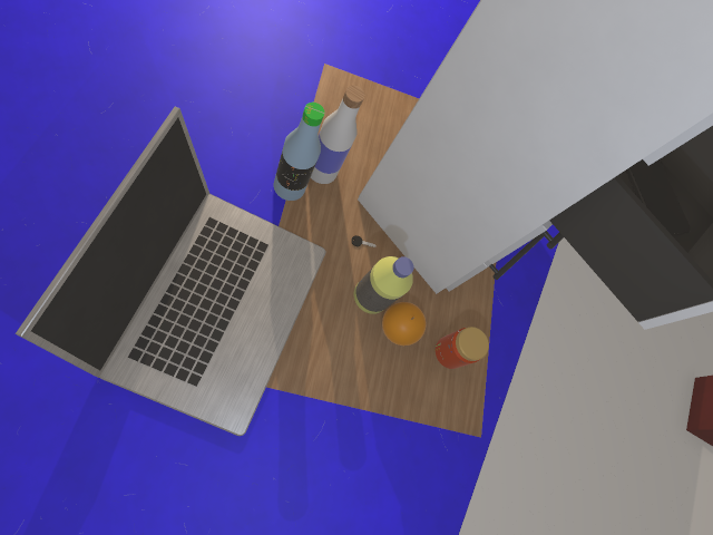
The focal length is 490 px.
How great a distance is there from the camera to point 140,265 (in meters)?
0.724

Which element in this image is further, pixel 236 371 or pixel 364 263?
pixel 364 263

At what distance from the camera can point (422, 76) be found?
43.91 inches

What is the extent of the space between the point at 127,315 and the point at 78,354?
0.333 feet

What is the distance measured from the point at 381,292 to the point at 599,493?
1502mm

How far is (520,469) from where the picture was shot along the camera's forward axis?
171.9 centimetres

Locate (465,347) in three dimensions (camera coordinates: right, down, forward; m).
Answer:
(0.179, 0.131, 0.815)

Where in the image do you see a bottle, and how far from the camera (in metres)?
(338, 136), 0.814 metres

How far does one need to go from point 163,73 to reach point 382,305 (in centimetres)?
60.2

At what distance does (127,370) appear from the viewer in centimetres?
73.7

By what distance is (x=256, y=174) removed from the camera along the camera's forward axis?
3.011 feet

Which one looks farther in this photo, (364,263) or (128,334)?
(364,263)

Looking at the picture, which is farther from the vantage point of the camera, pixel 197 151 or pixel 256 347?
pixel 197 151

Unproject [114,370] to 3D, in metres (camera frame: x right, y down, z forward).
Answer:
(-0.359, 0.153, 0.732)

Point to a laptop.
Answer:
(177, 291)

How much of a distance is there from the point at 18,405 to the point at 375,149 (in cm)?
74.4

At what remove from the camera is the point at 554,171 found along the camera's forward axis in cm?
58.7

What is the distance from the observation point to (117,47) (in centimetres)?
92.3

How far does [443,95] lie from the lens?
64.8 cm
